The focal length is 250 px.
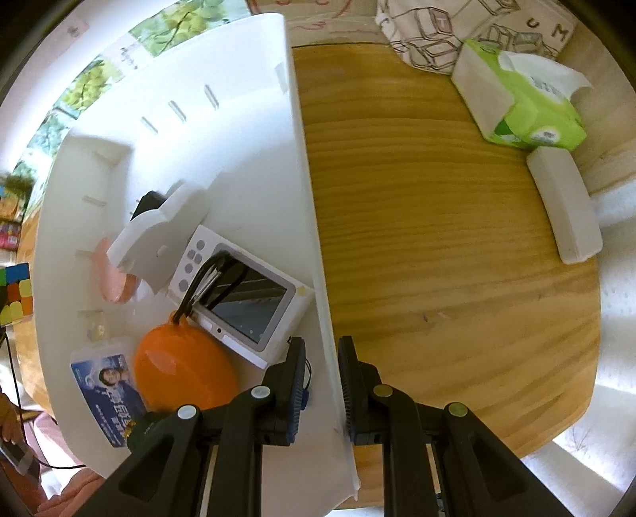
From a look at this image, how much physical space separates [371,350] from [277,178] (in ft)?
0.459

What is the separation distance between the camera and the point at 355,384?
0.083m

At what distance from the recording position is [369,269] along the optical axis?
0.162 metres

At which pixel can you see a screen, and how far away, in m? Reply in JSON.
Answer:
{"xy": [243, 302], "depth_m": 0.139}

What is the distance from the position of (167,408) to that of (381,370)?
148 millimetres

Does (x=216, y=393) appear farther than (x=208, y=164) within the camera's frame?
No

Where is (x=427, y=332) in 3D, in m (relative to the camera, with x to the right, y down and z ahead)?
(0.073, 0.036, 0.157)

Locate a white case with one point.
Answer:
(564, 206)

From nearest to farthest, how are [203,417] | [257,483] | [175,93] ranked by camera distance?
[257,483], [203,417], [175,93]

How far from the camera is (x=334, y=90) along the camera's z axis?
0.575ft

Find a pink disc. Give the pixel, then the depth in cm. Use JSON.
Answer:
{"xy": [113, 278], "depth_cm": 16.0}

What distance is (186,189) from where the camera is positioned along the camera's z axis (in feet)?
0.483

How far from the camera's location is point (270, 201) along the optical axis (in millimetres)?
169

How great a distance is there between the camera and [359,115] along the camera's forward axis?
0.172 metres

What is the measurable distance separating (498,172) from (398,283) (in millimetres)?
142

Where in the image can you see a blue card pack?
[107, 390]

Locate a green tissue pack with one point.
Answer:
(524,95)

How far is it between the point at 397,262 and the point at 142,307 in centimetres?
21.0

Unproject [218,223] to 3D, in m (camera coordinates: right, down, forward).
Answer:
(-0.078, -0.043, 0.171)

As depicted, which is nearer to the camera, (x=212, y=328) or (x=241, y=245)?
(x=212, y=328)

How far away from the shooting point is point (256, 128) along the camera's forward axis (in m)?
0.175

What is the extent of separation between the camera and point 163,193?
178 millimetres

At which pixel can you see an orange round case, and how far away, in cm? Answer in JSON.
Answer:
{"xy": [182, 370], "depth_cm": 11.7}
